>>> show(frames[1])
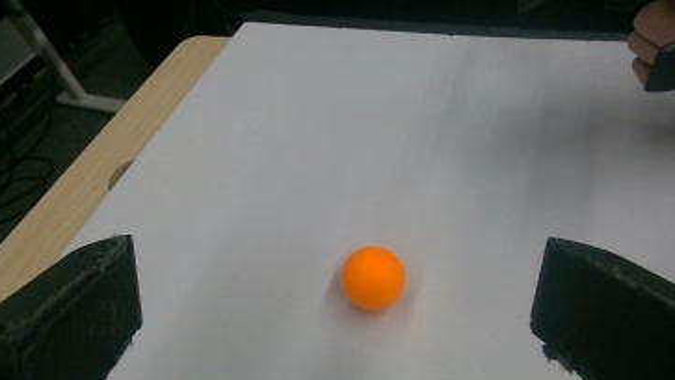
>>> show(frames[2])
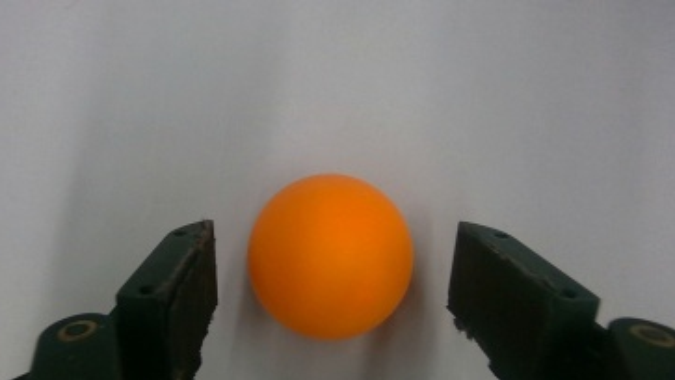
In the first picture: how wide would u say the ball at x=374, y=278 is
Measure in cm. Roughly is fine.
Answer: 4 centimetres.
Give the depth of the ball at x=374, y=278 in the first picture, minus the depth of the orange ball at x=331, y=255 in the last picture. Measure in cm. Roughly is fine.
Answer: 16 centimetres.
